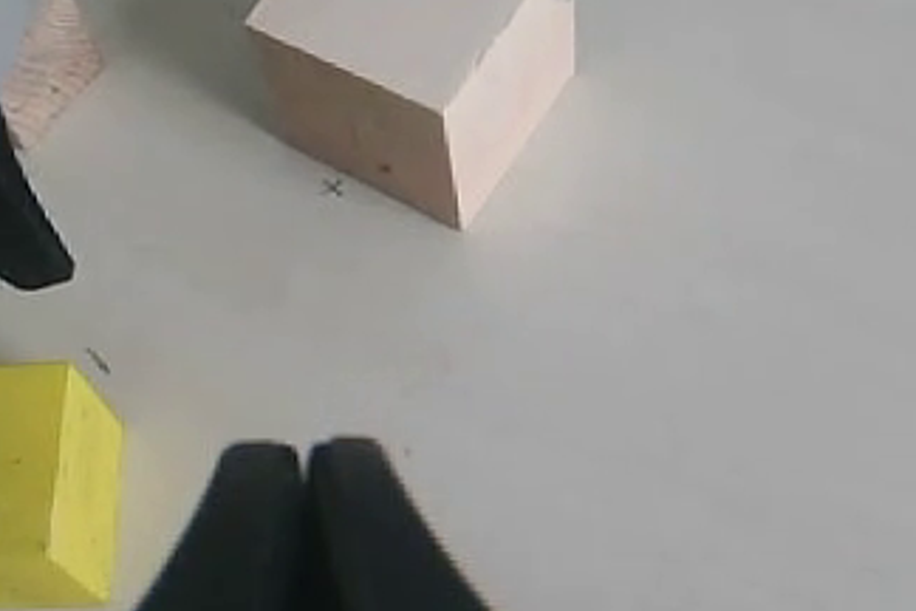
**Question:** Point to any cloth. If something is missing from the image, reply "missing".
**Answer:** missing

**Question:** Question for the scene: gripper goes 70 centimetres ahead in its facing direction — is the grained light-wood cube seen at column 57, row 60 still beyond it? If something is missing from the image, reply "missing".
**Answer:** no

